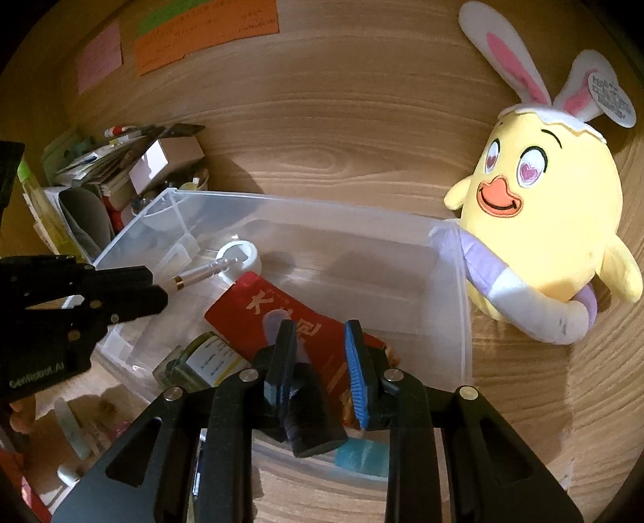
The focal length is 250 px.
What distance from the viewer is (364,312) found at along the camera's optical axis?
0.196 metres

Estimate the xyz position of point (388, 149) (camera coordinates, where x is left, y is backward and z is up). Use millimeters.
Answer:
(-74, -232, 123)

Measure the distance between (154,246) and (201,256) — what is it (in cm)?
5.7

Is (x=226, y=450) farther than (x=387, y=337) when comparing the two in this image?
No

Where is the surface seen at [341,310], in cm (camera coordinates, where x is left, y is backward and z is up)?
(-2.0, -19.9, -3.5)

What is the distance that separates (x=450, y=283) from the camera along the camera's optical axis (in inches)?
5.28

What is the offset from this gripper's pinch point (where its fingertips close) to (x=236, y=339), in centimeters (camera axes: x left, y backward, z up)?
(5.6, -2.9, -1.2)

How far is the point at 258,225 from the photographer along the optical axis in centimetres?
20.3

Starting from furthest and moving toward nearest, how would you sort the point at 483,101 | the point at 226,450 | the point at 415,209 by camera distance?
the point at 415,209, the point at 483,101, the point at 226,450

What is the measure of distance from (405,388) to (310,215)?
0.140 metres

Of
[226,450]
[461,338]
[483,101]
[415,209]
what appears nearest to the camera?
[226,450]

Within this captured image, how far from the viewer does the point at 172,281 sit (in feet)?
0.477

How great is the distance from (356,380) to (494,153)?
18.0 cm

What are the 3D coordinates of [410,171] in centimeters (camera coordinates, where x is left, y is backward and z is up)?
(-10.1, -24.2, 10.4)

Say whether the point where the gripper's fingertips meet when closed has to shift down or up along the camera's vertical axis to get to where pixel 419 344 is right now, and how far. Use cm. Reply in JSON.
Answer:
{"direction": "down", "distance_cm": 2.1}

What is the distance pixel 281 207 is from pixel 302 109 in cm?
12.4

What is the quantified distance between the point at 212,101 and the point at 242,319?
24.5 cm

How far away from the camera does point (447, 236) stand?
15.6 centimetres

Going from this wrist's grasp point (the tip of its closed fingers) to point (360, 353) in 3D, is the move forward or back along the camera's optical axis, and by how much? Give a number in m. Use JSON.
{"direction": "back", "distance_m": 0.039}

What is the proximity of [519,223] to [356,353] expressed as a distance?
0.127m

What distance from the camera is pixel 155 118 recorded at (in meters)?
0.240

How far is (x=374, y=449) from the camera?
0.311 feet

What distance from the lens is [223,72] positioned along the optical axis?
19.4cm

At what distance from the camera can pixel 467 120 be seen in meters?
0.180

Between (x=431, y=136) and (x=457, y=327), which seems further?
(x=431, y=136)

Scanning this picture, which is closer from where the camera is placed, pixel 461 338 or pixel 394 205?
pixel 461 338

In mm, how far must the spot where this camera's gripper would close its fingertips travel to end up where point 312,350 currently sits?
25
